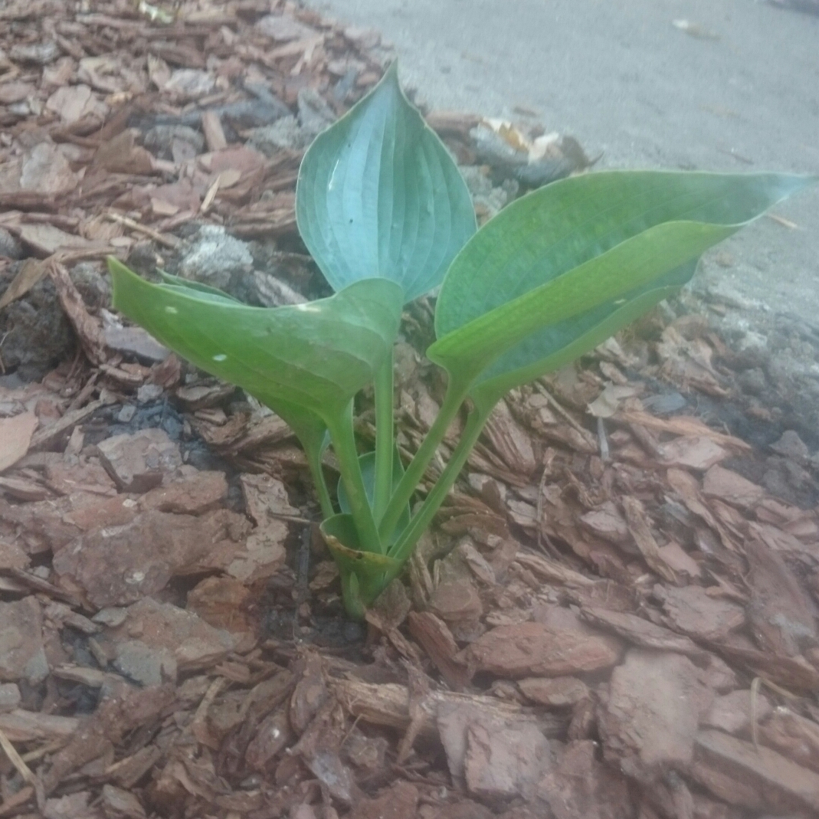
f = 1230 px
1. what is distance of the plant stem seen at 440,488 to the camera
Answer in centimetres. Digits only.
50.6
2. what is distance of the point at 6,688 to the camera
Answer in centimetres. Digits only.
45.5
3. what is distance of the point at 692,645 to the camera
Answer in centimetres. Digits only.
51.8
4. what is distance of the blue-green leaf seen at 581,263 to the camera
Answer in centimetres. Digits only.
44.5
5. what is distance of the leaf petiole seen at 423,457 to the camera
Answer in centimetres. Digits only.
49.3
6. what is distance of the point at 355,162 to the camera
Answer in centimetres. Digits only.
52.1
